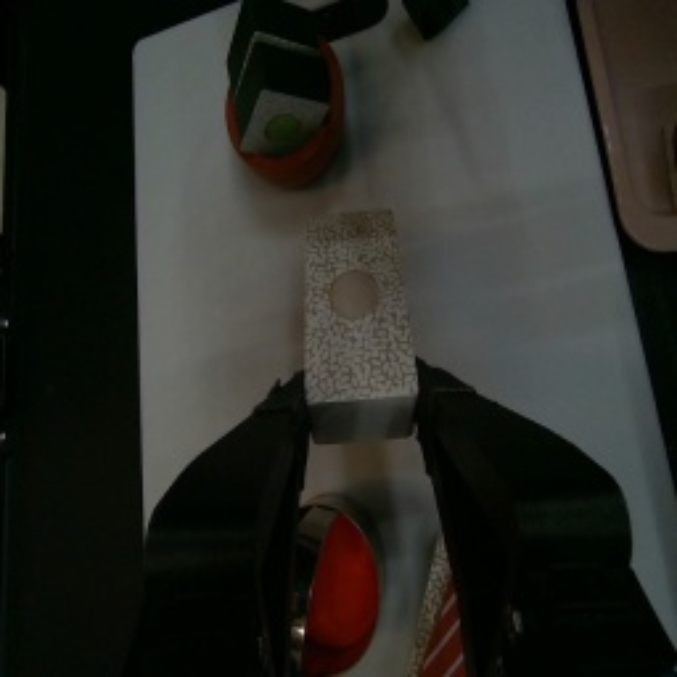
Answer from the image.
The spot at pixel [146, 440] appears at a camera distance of 257 mm.
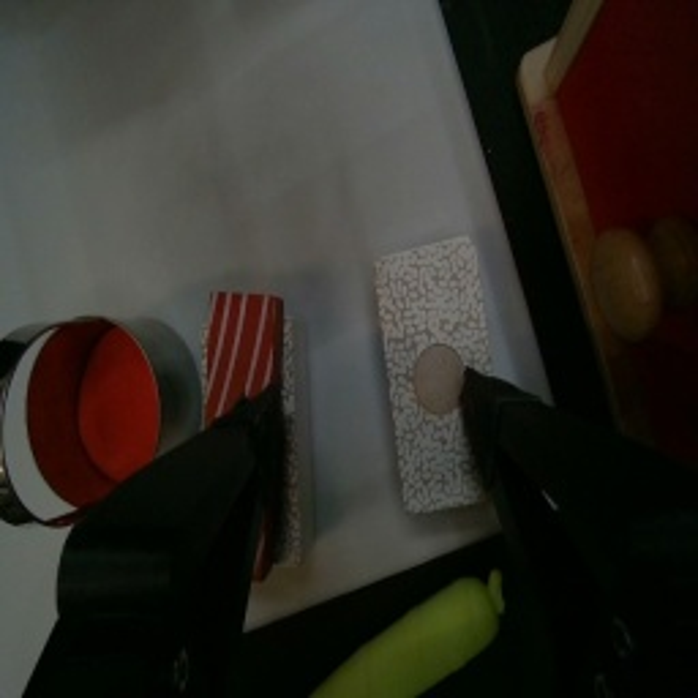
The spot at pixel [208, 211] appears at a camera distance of 198 mm.
